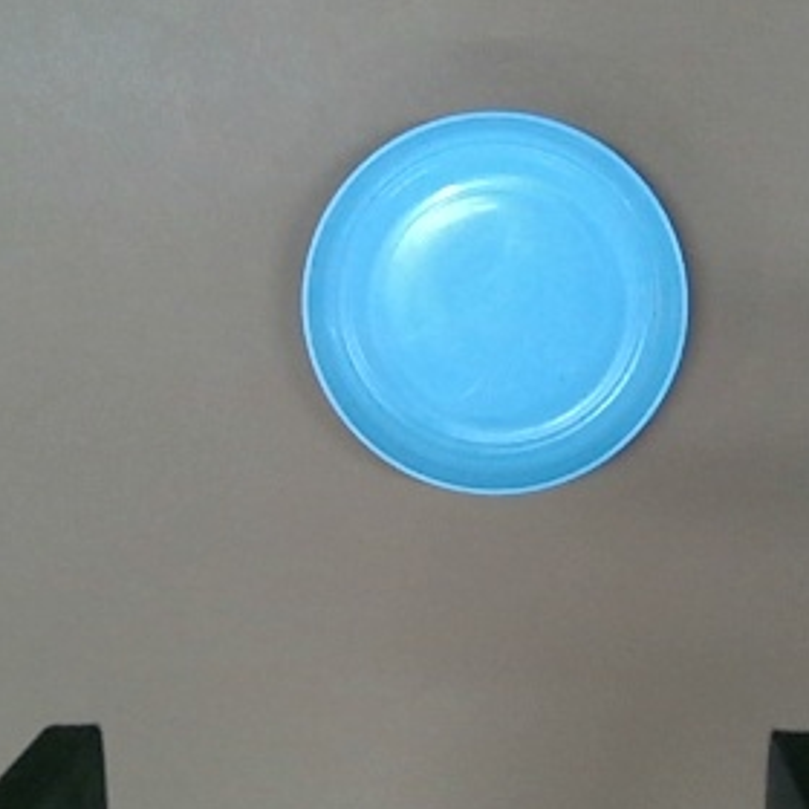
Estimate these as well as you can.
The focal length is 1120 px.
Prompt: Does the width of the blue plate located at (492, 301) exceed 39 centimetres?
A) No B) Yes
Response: A

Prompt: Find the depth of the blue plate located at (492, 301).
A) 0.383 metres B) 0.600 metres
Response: B

